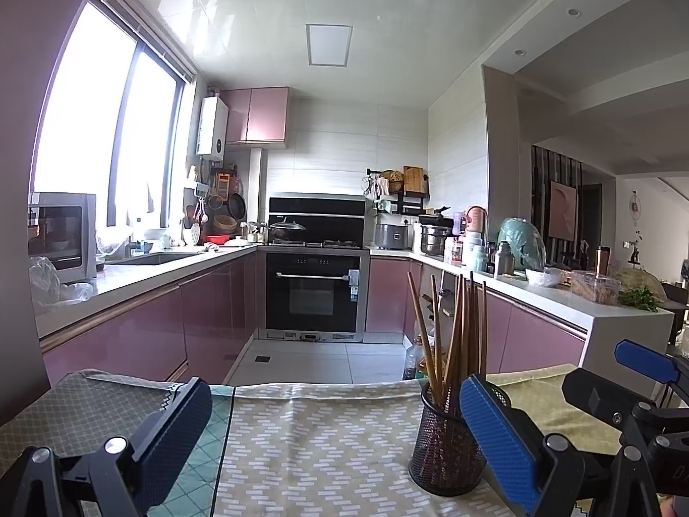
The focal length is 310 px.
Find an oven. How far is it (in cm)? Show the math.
Position in the image: (314, 288)
Opposite edges: (266, 291), (366, 296)
Apparent size = √((366 - 266)² + (296 - 291)²) = 100 px
Real size ≈ 82.4 cm
Distance = focal length · real size / apparent size = 310 · 82.4 / 100 = 255.4 cm
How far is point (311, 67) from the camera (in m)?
2.054
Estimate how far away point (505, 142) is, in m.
1.683
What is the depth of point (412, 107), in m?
2.749
